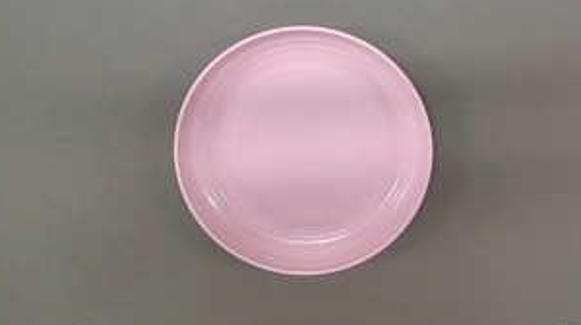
Hey, how wide's the pink plate at column 301, row 130? In cm, please.
19.6
What distance is the pink plate at column 301, row 130 from the camera at? In cm, please.
59.4
